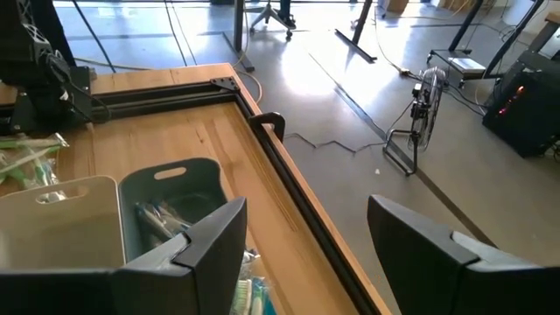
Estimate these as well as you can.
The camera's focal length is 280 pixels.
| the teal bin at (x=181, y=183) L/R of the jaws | left |
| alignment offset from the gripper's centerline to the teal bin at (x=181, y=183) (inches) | 7.1 to the left / 5.7 down |
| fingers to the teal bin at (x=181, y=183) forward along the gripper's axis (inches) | 12.4 |
